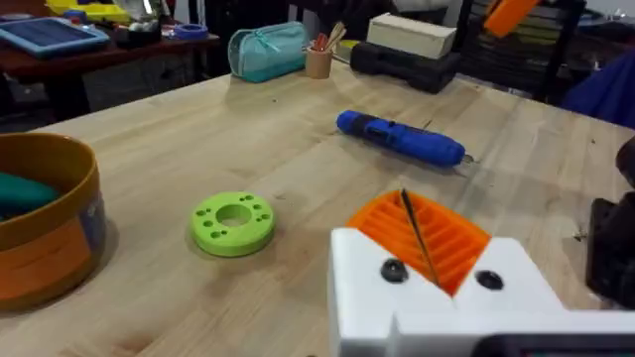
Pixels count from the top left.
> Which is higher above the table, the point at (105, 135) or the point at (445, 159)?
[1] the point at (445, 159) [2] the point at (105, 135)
1
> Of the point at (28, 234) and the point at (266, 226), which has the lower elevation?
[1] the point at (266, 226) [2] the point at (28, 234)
1
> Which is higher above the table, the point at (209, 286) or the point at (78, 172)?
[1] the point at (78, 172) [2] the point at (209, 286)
1
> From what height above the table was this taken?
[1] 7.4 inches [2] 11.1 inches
2
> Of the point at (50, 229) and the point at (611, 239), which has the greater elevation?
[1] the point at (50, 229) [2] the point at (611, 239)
1
